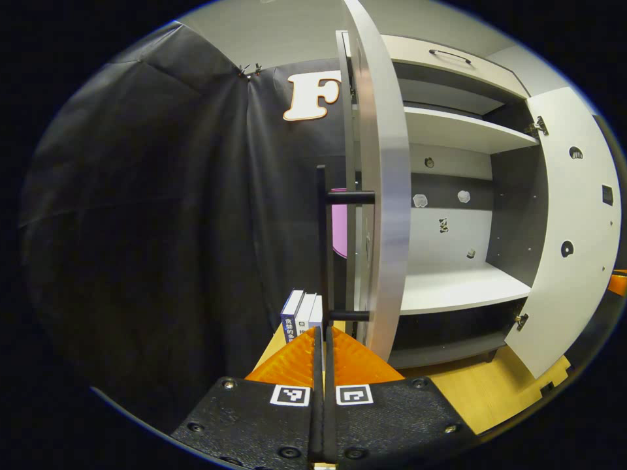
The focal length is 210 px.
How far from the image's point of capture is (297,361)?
0.263 ft

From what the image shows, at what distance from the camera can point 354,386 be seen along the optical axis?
0.056 metres

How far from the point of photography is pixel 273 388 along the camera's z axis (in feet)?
0.181

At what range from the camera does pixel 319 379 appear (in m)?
0.065

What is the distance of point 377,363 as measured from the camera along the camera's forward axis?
78 millimetres

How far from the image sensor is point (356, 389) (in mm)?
54

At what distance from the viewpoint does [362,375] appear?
0.069 meters

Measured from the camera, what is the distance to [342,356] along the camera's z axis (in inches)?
3.45

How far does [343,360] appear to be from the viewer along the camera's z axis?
0.083 meters
